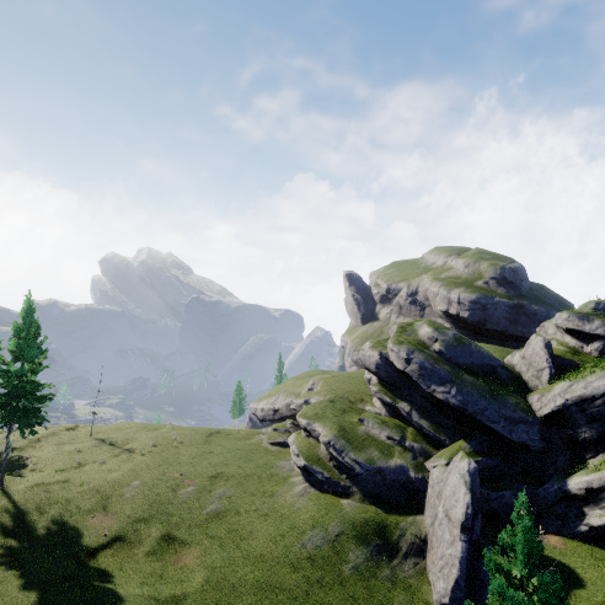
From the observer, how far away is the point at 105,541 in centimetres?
2870

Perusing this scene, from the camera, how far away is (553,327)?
39.2 metres

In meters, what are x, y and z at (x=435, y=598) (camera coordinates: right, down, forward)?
(8.58, 18.84, 24.44)

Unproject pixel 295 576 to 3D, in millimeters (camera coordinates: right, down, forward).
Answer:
(-315, 18367, 26469)

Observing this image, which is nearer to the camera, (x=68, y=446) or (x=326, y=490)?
(x=326, y=490)

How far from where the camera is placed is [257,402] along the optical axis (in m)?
61.8

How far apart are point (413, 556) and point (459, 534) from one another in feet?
19.2

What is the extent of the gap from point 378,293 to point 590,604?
55540mm

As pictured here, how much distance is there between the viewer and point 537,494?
29.2m

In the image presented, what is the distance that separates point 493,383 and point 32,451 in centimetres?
4769

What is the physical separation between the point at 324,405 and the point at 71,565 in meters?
23.8

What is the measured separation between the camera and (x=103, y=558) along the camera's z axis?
27.4 metres

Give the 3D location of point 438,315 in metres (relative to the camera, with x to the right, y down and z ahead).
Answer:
(22.31, 2.22, 62.32)

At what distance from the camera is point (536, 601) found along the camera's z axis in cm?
1183

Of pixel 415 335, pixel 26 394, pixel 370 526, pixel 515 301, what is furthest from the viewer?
pixel 515 301

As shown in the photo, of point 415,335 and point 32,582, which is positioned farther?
point 415,335

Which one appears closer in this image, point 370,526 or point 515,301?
point 370,526

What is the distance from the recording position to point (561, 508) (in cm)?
2737

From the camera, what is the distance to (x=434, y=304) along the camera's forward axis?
199 ft

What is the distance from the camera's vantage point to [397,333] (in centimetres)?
3906

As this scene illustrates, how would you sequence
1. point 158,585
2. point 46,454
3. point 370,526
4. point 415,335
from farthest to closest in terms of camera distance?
point 46,454 > point 415,335 > point 370,526 > point 158,585

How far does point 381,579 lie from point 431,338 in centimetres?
1975

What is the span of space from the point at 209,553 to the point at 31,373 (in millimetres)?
19956
